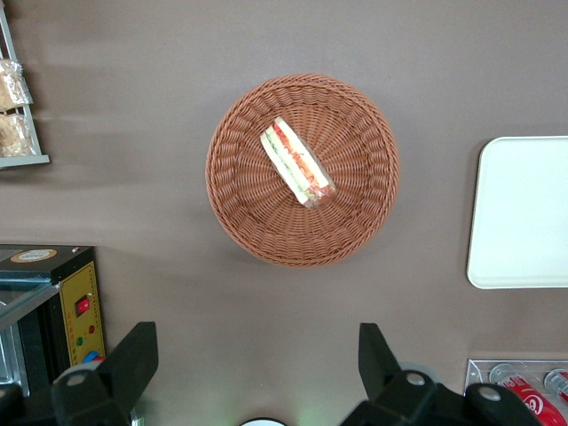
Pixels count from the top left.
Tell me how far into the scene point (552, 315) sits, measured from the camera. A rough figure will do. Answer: 633mm
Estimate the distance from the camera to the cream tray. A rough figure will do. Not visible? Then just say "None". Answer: 586mm
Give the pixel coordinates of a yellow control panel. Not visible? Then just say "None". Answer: (75, 306)
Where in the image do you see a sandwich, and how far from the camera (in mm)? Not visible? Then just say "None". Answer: (298, 163), 470mm
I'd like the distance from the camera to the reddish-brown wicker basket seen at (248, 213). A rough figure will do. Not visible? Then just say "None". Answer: 580mm
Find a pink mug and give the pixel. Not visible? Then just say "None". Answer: None
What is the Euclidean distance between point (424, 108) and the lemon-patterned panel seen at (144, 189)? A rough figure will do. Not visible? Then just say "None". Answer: None
